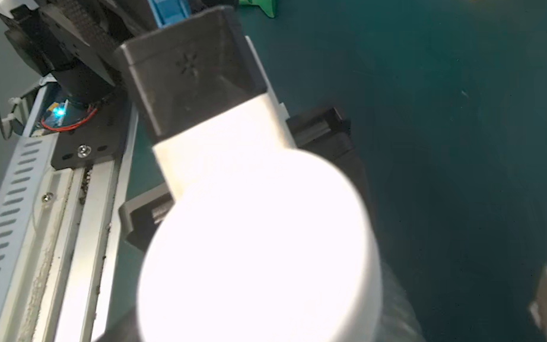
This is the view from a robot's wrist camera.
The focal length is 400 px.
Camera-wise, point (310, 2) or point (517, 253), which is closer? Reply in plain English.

I'd say point (517, 253).

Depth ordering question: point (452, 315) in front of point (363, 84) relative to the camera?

Yes

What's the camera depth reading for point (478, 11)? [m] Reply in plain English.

It's roughly 0.493 meters from the lens.

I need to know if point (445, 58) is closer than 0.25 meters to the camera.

No

